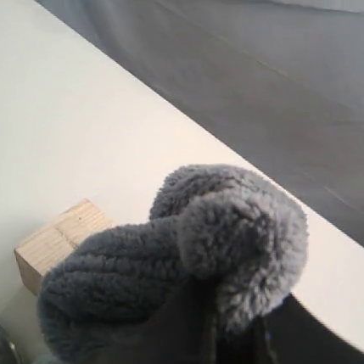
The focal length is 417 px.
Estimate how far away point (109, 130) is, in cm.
59.3
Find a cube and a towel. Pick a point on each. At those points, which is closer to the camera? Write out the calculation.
Cube: pixel (63, 242), depth ≈ 38.8 cm
Towel: pixel (212, 246), depth ≈ 9.6 cm
Compare the depths: 9.6 < 38.8
Answer: towel
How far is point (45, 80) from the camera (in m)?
0.616
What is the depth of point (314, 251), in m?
0.565
